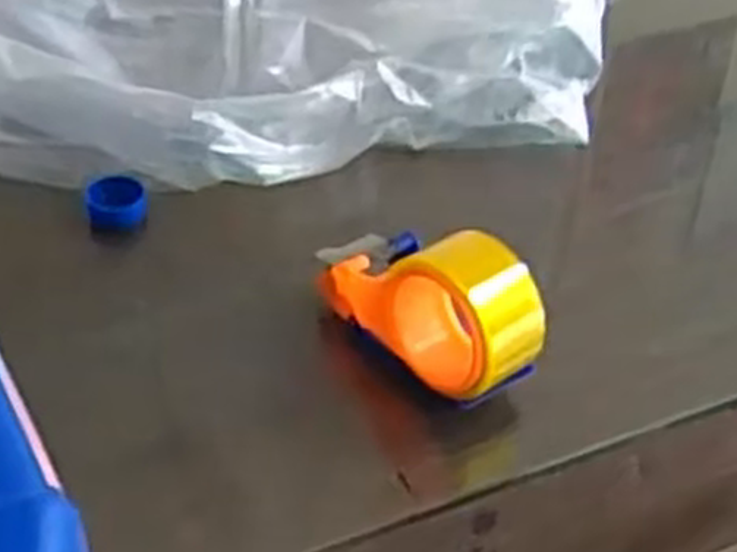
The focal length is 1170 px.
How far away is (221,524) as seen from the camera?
2.182 ft

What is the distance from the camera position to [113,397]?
76.1cm

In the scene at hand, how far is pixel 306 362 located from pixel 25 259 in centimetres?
22.5

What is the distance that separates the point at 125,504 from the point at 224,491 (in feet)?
0.189

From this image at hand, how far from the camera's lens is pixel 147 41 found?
102.1cm

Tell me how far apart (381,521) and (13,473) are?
268mm

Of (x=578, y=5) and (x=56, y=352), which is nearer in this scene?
(x=56, y=352)

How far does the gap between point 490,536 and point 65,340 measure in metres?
0.319

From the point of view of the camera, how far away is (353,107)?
92.8 centimetres

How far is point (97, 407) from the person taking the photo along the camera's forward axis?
0.755m

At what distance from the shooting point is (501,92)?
0.969m

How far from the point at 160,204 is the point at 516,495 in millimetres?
340

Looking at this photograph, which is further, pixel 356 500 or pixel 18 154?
pixel 18 154

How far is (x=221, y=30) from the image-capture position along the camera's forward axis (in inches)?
40.58

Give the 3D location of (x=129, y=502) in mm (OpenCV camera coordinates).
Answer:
(-139, 133, 688)

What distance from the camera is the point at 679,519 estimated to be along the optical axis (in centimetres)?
77.7

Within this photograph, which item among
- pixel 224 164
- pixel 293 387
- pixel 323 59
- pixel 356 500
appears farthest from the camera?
pixel 323 59

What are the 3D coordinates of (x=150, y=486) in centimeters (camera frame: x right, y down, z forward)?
(-13.0, 12.6, 69.9)

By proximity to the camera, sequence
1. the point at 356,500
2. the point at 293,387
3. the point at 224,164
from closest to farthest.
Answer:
1. the point at 356,500
2. the point at 293,387
3. the point at 224,164

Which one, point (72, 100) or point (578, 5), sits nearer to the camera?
point (72, 100)

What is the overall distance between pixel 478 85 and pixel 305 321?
0.962ft

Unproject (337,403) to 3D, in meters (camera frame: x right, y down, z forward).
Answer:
(-0.019, 0.081, 0.744)

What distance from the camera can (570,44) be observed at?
3.332 ft
